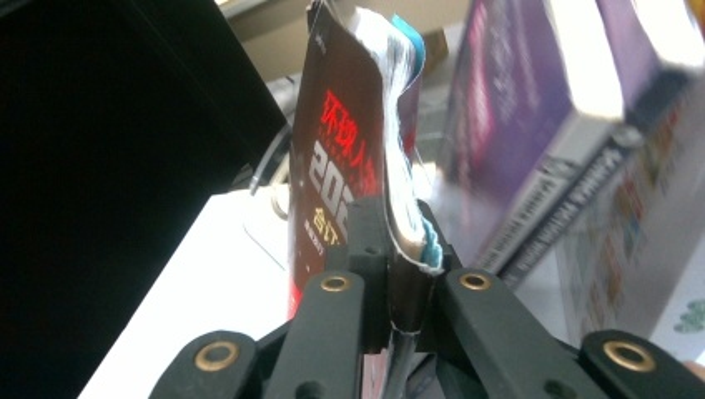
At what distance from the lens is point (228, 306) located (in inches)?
16.24

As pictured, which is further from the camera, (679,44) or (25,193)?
(25,193)

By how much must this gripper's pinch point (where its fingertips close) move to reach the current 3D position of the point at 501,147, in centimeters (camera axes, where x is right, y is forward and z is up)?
(3.5, -0.6, 2.2)

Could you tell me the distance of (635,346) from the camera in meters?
0.06

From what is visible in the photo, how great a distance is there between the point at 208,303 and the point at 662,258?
1.422ft

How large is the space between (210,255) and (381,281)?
46.6cm

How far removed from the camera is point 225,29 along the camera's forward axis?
122.5 cm

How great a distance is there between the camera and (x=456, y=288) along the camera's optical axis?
0.226 feet

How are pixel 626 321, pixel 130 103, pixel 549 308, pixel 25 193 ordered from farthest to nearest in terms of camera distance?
pixel 130 103 → pixel 25 193 → pixel 549 308 → pixel 626 321

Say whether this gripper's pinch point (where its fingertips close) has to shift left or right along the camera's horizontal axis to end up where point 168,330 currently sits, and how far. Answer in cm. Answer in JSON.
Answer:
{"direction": "left", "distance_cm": 22.7}

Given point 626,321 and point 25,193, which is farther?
point 25,193

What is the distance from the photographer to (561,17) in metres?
0.08

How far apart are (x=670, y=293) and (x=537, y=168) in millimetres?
58

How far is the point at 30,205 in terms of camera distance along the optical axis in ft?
3.34

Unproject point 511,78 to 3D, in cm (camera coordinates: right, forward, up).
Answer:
(4.7, 10.6, 3.6)

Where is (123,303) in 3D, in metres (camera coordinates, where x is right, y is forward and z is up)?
(-0.776, 1.220, -0.351)

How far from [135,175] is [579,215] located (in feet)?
4.80

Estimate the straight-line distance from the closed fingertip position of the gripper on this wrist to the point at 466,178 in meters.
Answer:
0.05

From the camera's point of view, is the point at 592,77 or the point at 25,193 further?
the point at 25,193

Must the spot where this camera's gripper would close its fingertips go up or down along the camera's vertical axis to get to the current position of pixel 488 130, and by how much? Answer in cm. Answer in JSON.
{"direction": "up", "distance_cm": 3.0}

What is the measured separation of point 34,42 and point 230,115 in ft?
2.03

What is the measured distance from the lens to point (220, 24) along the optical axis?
1214 millimetres

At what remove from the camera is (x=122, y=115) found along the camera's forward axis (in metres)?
1.24

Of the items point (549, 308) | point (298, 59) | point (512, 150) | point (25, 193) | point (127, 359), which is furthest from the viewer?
point (298, 59)

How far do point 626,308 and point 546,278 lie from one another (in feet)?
0.52

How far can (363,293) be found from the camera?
6.8cm

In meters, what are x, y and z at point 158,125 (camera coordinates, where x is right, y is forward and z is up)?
(-0.735, 1.366, 0.284)
